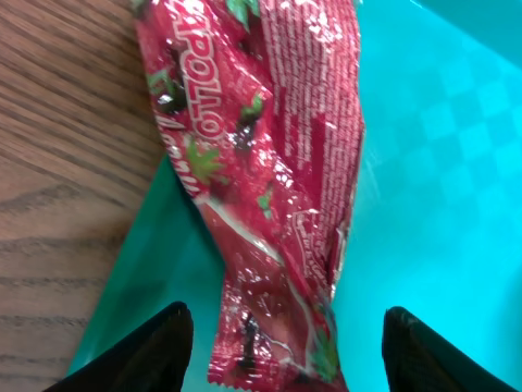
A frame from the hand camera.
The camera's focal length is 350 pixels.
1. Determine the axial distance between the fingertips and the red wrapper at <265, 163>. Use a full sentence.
Along the gripper's pointing direction, the red wrapper at <265, 163> lies ahead of the fingertips by 2.1 centimeters.
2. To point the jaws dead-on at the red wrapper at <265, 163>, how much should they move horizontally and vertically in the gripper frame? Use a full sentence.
The alignment correction needed for the red wrapper at <265, 163> in the gripper's own frame is 0.6 centimeters to the left and 3.8 centimeters up.
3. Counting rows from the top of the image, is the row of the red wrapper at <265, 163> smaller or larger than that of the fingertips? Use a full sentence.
The row number is smaller for the red wrapper at <265, 163>.
